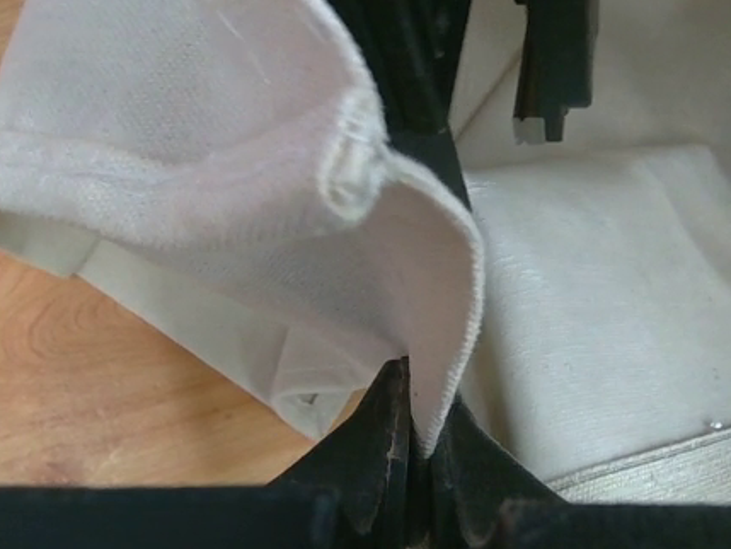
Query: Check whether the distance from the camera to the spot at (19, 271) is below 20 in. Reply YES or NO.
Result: YES.
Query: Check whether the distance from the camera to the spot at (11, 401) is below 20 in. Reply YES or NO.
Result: YES.
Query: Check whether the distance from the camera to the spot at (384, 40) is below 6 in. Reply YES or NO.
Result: YES.
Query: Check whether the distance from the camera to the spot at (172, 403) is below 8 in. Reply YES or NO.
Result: NO.
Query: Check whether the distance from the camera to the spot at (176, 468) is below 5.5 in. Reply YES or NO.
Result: NO.
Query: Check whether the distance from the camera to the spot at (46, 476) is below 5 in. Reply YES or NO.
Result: NO.
